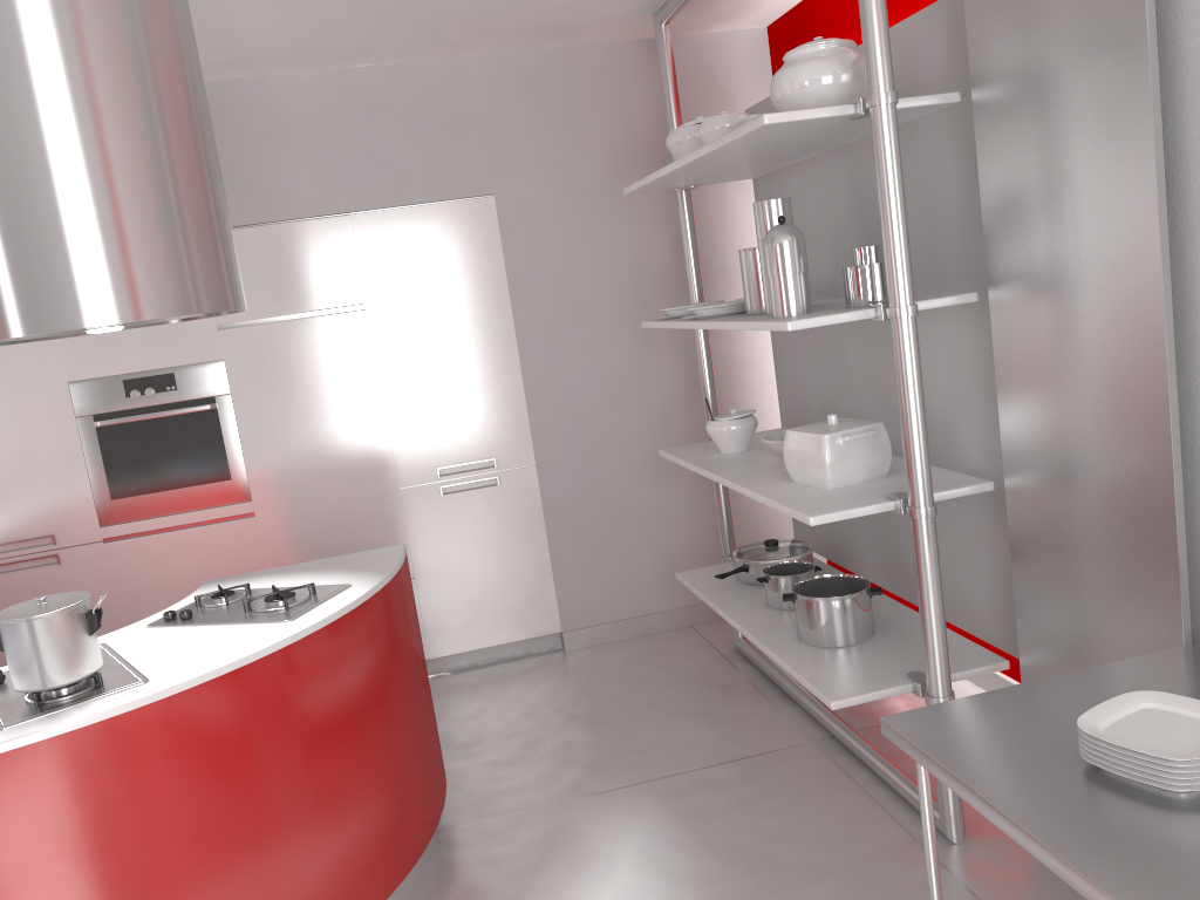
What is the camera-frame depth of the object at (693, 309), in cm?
389.7
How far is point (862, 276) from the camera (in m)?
2.76
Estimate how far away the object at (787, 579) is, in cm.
362.8
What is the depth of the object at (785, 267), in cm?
286.6
